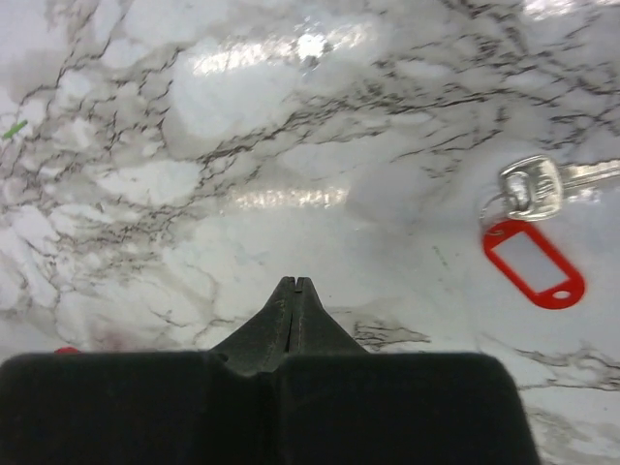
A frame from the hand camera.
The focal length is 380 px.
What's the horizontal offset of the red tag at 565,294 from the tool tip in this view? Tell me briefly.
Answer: About 11.2 centimetres to the right.
